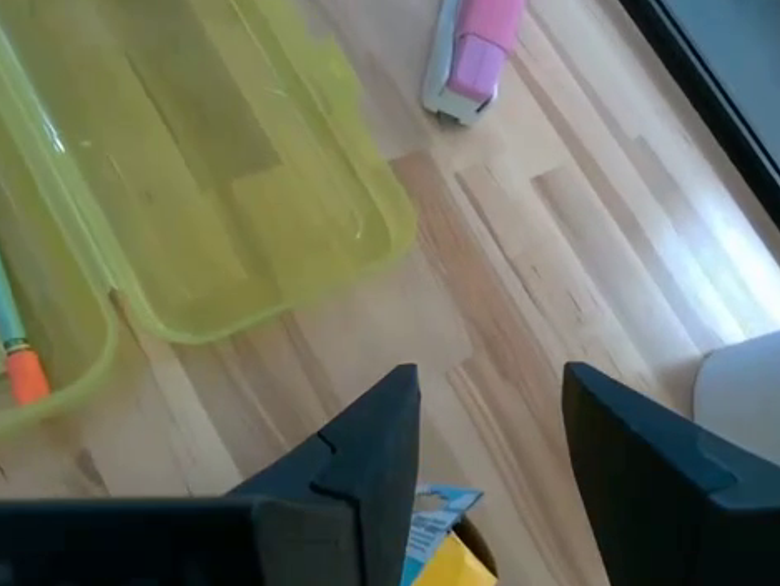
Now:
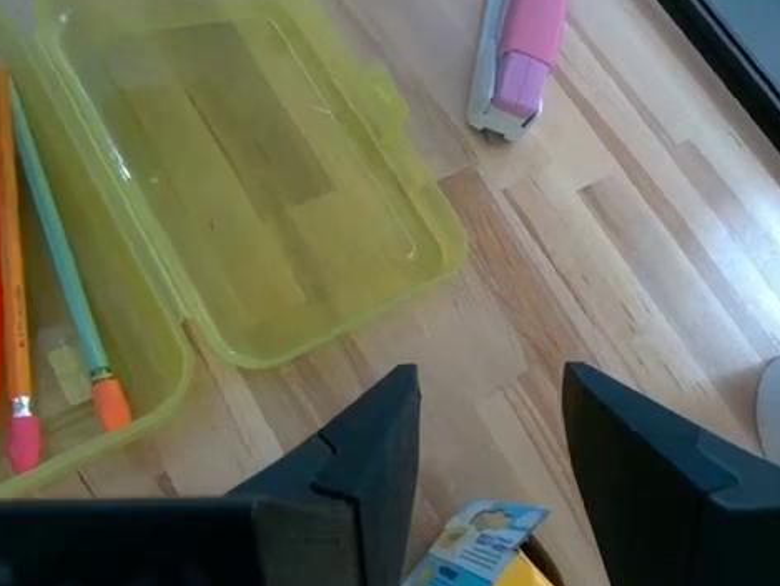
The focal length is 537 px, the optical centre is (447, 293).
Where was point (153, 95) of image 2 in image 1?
[87, 53]
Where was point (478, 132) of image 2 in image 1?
[432, 114]
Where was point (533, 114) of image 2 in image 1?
[488, 99]
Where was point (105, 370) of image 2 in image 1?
[21, 341]
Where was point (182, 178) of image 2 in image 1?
[116, 143]
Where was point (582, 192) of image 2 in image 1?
[535, 181]
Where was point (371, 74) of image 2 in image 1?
[325, 48]
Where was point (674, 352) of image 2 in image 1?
[617, 342]
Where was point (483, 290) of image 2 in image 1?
[430, 274]
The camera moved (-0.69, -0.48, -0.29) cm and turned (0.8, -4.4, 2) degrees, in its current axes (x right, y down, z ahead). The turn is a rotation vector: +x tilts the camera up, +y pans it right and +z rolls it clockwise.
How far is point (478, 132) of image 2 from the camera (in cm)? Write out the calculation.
Match in image 1: (432, 114)
Lens distortion: small
Corrected for the turn = (432, 114) rotated by (-0.8, 4.4, -2) degrees = (467, 122)
Parallax in x = 467 - 478 = -11 px
Pixels from centre = 467 - 447 = 20 px
Depth = (focal length · move right - pixels from centre · move ahead) / parallax = (537 · (-0.69) - 20 · (-0.29)) / (-11) = (-370.53 - (-5.8)) / (-11) = -364.73 / (-11) = 33.2 cm
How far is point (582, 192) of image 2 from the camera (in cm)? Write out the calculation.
Match in image 1: (535, 181)
Lens distortion: small
Corrected for the turn = (535, 181) rotated by (-0.8, 4.4, -2) degrees = (574, 183)
Parallax in y = 183 - 192 = -9 px, too small to triangulate
Estimated depth ≈ 34.8 cm
